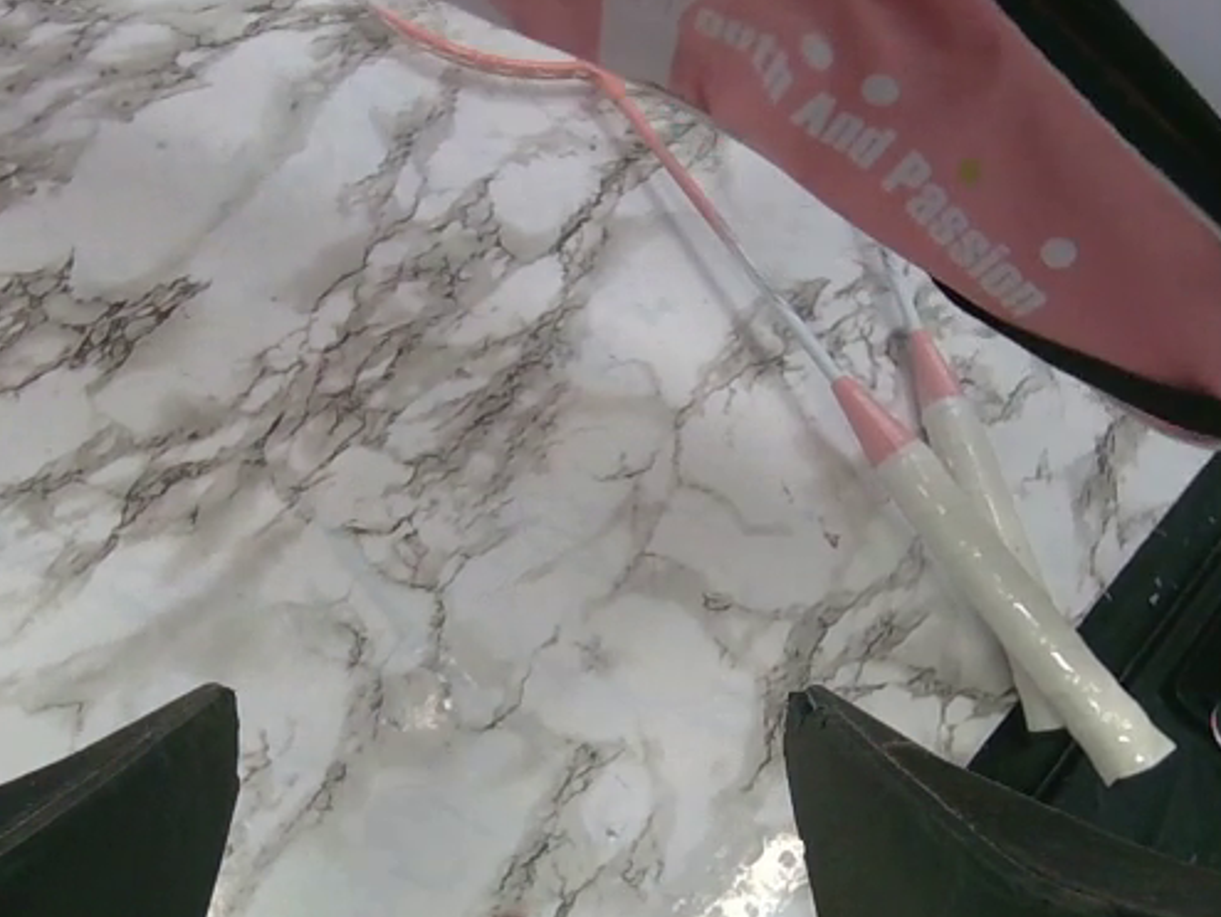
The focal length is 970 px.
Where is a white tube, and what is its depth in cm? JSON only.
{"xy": [1108, 722], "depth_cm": 37.9}
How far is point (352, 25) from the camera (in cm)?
50.3
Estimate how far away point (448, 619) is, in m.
0.387
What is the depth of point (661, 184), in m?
0.506
